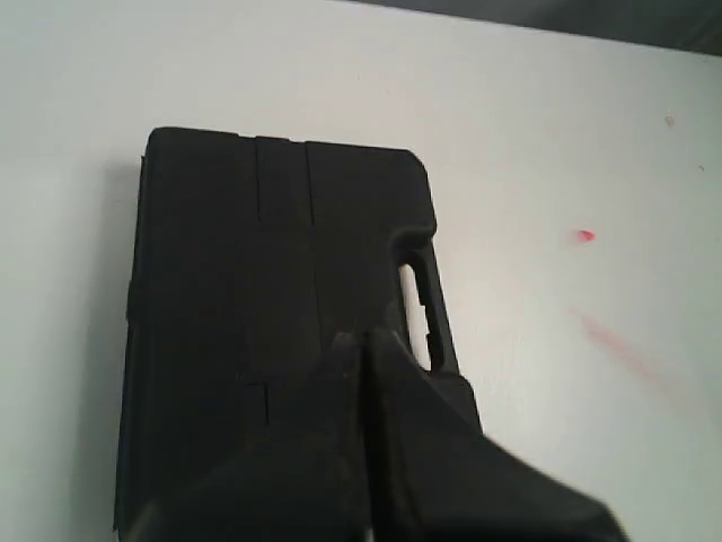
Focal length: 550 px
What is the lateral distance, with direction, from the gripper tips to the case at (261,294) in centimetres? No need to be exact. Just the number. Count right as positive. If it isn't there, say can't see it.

-6

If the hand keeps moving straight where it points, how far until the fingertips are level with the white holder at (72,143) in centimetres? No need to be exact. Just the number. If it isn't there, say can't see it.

can't see it

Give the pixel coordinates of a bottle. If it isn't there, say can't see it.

can't see it

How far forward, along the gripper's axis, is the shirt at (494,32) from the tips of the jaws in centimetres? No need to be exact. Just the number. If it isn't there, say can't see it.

can't see it

